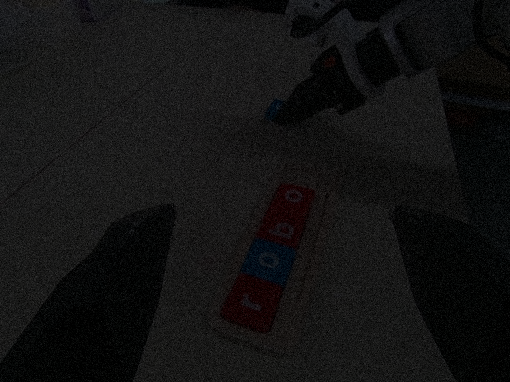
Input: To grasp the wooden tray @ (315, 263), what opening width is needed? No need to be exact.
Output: 6 cm
